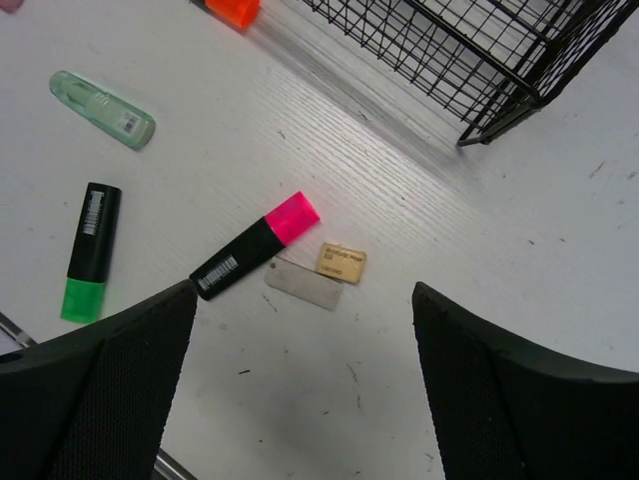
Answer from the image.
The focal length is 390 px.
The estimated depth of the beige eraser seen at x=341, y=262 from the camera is 0.278 m.
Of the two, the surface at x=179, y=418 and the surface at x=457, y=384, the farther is the surface at x=179, y=418.
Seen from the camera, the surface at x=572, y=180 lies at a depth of 0.278 m.
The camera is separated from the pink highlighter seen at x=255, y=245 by 0.278 m.
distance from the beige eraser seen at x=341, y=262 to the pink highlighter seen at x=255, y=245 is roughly 0.063 m
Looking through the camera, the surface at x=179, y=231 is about 0.297 m away.
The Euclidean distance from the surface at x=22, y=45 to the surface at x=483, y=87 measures 0.353 m.
